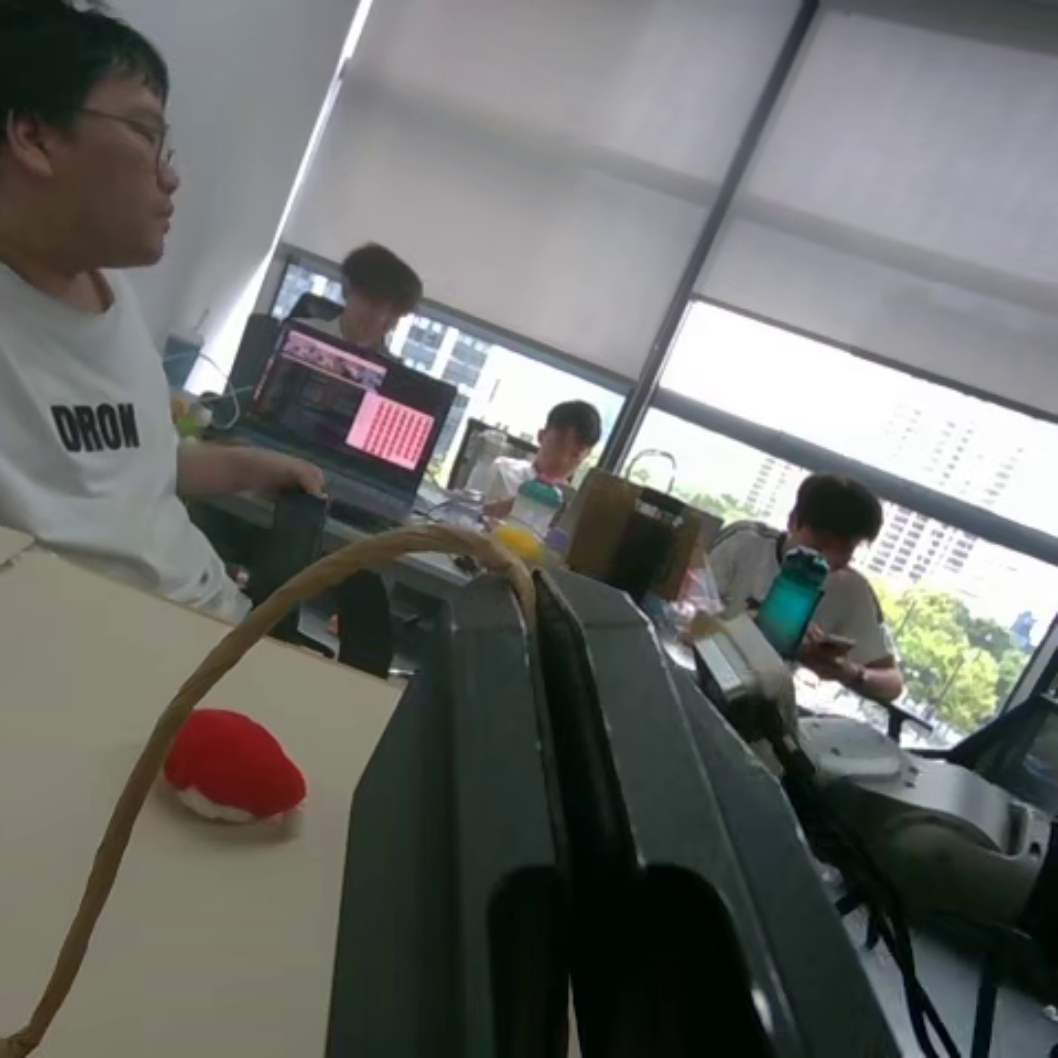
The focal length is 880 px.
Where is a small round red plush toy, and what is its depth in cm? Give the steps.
Position in the image: (230, 770)
Opposite edges: (215, 818), (261, 726)
Apparent size = √((261 − 215)² + (818 − 726)²) = 103 px
Physical size ≈ 5.2 cm
Distance from the camera = focal length × physical size ÷ apparent size = 880 × 5.2 ÷ 103 = 44.4 cm
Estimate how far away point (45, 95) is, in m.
0.808
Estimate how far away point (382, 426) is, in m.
1.477
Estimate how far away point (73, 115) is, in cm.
82.1
